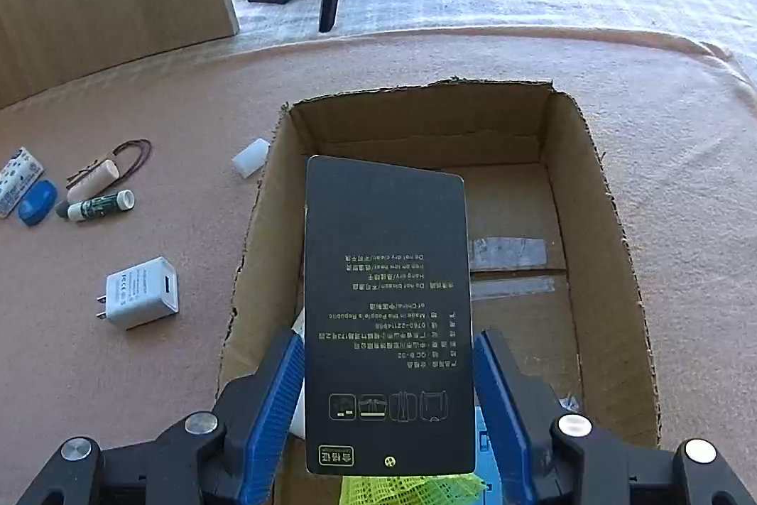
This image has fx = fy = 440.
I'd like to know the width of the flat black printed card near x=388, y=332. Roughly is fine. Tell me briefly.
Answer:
Probably around 5 centimeters.
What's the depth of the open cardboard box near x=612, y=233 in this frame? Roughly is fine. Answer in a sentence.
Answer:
The depth is 18 centimeters.
